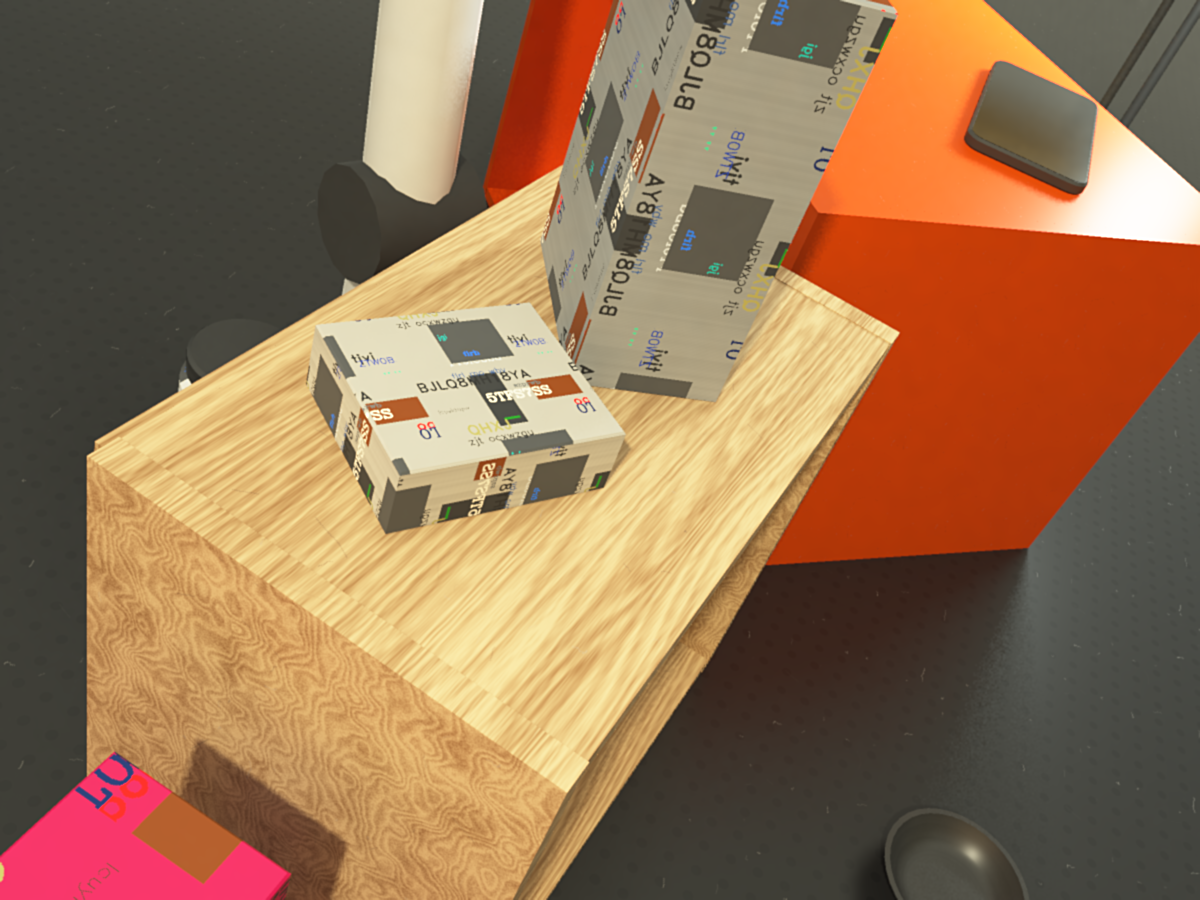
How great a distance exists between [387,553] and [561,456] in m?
0.06

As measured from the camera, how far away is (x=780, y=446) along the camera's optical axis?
0.45 m

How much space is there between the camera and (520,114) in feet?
3.16

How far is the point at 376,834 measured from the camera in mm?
375

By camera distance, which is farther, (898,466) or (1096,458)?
(1096,458)

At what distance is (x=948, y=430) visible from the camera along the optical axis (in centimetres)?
73.2

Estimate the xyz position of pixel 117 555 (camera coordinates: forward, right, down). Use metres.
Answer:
(0.370, -0.153, 0.033)

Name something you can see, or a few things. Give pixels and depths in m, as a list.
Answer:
- phone (1034, 127): 0.714 m

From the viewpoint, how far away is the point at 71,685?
0.57 m

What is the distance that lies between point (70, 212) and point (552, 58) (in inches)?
15.07

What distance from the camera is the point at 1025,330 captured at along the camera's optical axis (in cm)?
68.3

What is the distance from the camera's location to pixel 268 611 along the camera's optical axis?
0.34 m

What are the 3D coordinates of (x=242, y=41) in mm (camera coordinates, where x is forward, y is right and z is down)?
(1085, -332, -379)

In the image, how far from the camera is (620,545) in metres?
0.39

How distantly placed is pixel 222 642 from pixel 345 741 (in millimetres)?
50

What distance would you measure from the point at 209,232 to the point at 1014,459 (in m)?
0.59

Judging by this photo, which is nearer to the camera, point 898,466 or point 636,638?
point 636,638

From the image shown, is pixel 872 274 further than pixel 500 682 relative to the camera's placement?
Yes
